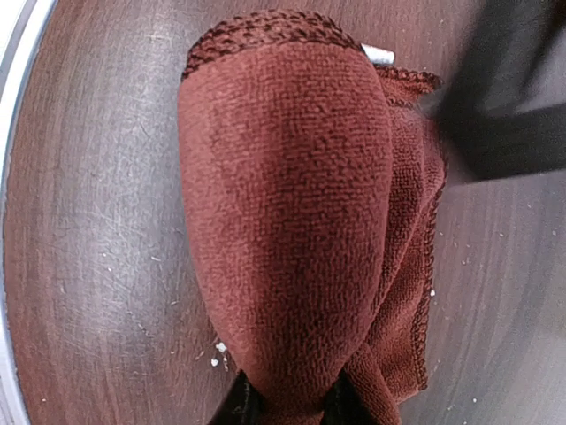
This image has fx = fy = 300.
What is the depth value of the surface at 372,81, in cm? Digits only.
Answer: 6.7
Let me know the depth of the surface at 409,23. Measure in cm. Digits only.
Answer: 11.9
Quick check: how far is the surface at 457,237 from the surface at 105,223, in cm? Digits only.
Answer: 15.7
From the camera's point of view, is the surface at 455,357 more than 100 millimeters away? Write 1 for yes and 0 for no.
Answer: 1
